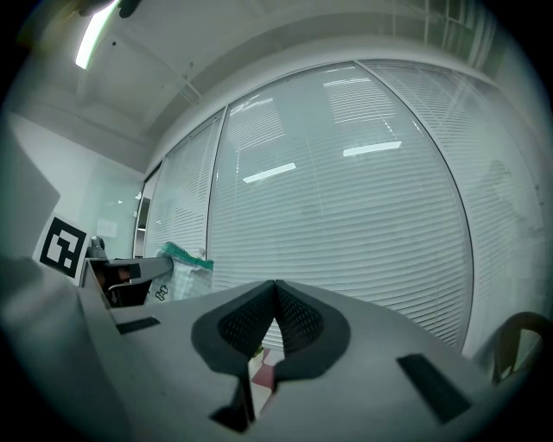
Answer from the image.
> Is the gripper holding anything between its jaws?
The gripper doesn't appear to be holding anything.
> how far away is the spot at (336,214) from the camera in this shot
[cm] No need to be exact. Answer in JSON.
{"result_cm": 41}
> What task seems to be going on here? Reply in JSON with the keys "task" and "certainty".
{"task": "unclear; a gripper is being held or moved in a room with glass walls and blinds", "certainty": "low"}
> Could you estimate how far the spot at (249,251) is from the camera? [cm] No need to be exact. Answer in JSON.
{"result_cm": 51}
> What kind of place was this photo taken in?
It looks like an indoor room, such as an office or lab, with large glass panels and white blinds.
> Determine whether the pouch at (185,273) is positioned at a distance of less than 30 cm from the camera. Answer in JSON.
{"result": true}
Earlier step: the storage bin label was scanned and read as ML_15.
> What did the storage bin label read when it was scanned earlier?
The storage bin label read ML_15.
